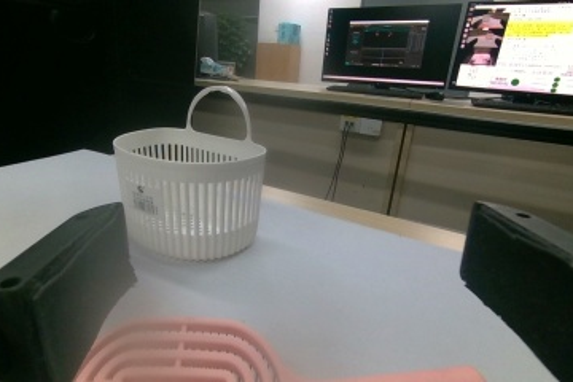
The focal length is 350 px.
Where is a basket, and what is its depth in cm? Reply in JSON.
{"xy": [190, 171], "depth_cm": 29.1}
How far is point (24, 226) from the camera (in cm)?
37.6
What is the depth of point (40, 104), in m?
1.411
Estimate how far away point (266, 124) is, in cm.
167.8
